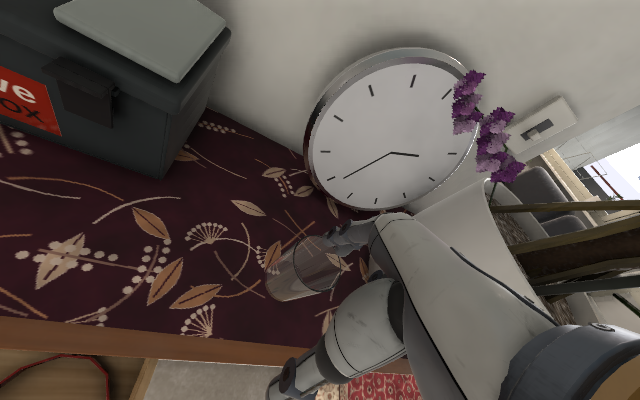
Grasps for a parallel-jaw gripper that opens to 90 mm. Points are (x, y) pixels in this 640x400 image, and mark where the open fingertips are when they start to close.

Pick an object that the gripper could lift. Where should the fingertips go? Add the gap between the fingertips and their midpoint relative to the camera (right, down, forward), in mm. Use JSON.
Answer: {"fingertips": [[278, 246], [305, 307]], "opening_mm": 80, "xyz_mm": [-35, 93, 282]}

